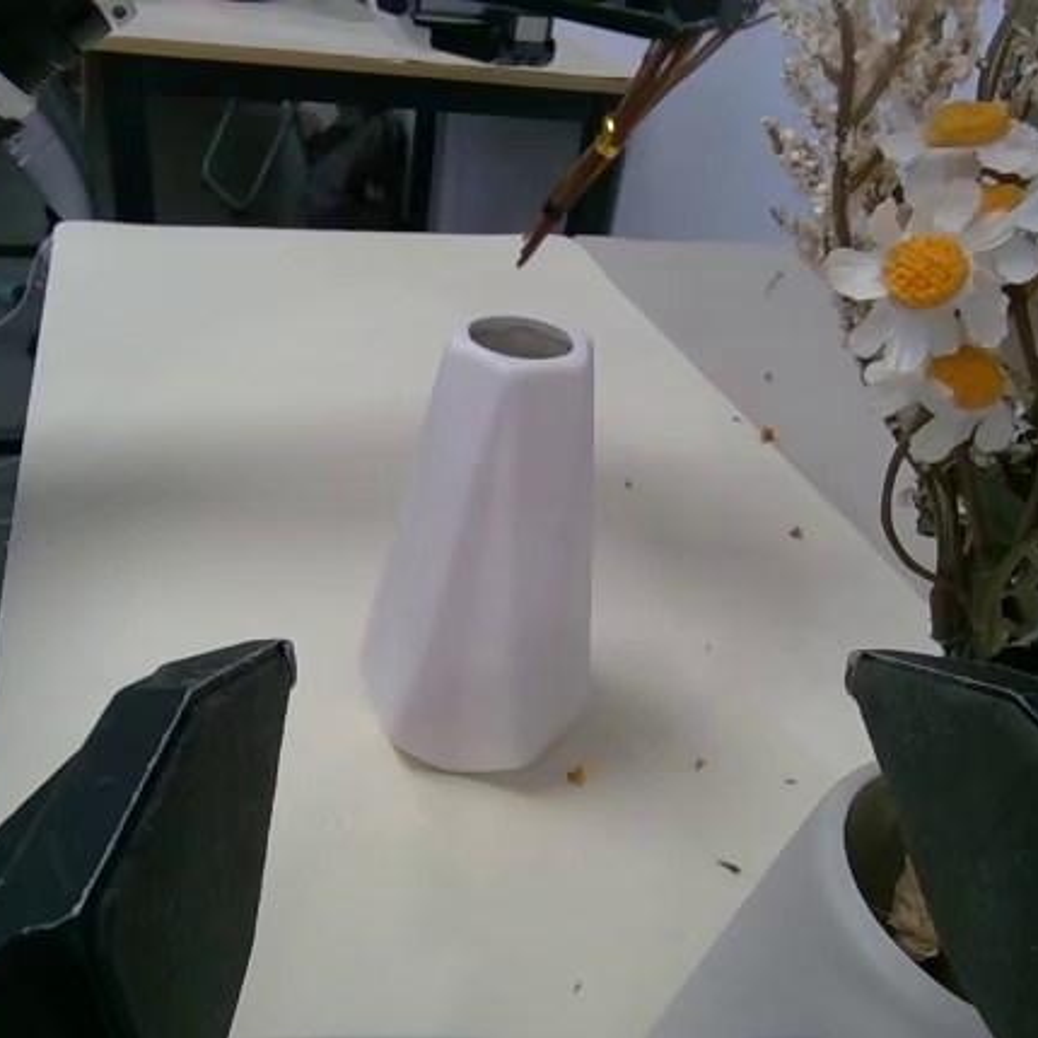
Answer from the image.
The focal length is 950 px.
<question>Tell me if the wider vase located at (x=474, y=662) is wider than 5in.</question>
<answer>Nope.</answer>
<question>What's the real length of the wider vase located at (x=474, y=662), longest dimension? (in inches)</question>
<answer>5.7</answer>
